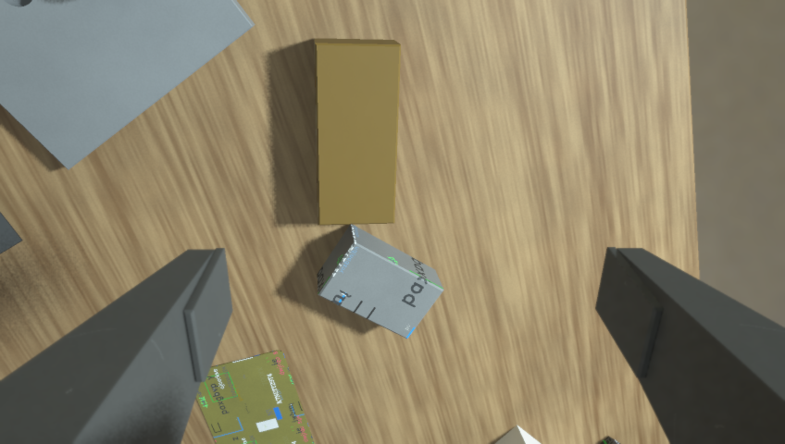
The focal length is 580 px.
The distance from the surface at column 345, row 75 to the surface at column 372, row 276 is 10 cm.
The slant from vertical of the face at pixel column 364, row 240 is 0 deg.
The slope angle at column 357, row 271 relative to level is 0 deg.
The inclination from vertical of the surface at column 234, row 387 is 90 deg.
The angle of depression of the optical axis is 66 deg.
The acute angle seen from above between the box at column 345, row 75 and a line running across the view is 88 deg.
